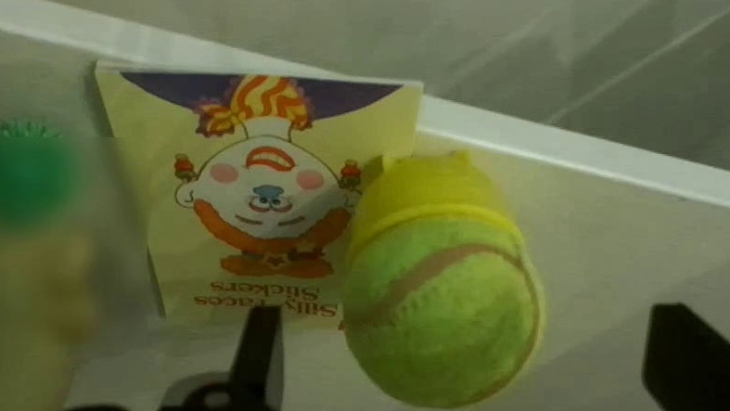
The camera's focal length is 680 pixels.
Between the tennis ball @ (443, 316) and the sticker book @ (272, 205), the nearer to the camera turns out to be the tennis ball.
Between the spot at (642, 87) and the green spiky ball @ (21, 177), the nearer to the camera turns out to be the green spiky ball @ (21, 177).
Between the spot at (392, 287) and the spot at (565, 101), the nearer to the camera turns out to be the spot at (392, 287).
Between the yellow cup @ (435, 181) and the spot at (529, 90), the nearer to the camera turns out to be the yellow cup @ (435, 181).
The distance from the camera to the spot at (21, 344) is 9.0 inches.
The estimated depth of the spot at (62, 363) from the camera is 9.3 inches.
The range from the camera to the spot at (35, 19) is 8.3 inches.
